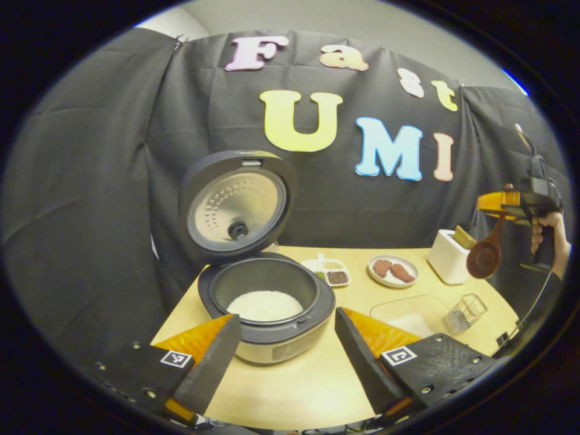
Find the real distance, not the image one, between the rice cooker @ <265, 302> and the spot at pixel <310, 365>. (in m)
0.222
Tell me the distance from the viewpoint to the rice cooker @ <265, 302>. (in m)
0.455
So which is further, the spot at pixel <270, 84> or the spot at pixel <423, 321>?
spot at pixel <270, 84>
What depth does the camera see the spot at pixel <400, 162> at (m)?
0.821
